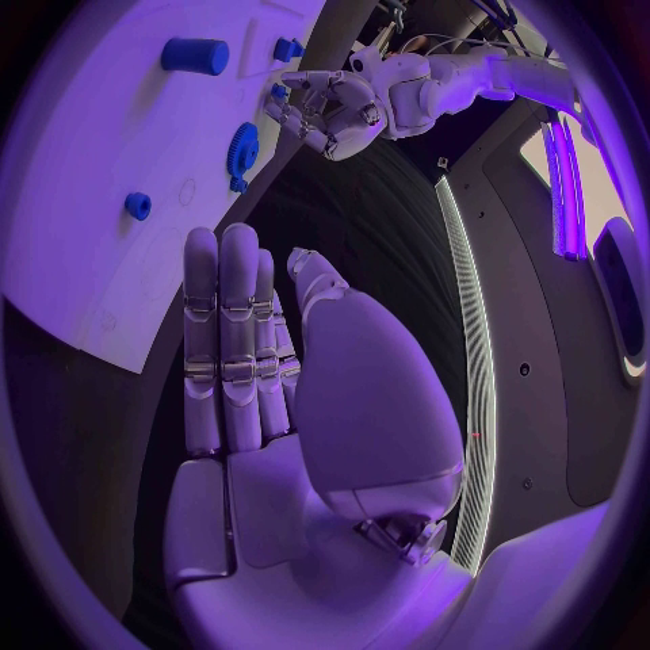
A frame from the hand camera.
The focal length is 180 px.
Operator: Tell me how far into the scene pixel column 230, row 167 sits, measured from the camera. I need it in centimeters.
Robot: 18.3 centimetres.
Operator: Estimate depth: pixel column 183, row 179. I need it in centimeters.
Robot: 12.0 centimetres.
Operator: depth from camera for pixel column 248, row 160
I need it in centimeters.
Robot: 19.8 centimetres.
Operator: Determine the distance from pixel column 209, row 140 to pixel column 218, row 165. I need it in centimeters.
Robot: 4.3 centimetres.
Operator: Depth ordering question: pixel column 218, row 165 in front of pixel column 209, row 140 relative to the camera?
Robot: No.
